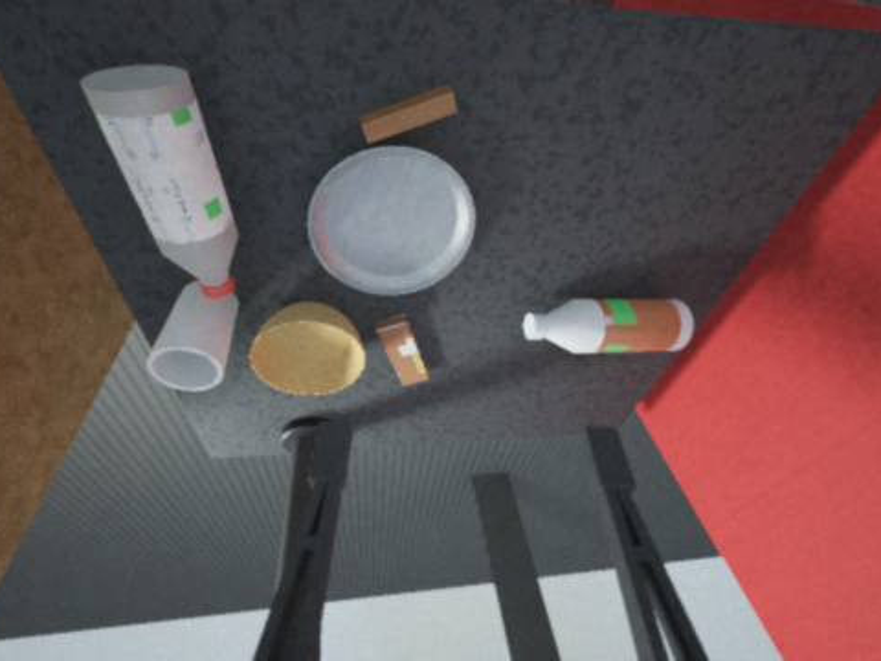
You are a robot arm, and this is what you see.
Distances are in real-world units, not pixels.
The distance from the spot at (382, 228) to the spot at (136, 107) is 20.7 cm.
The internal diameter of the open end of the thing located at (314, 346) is 12.2 cm.
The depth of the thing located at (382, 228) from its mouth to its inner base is 1.5 cm.
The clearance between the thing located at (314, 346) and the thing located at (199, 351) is 2.2 cm.
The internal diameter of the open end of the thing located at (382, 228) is 15.3 cm.
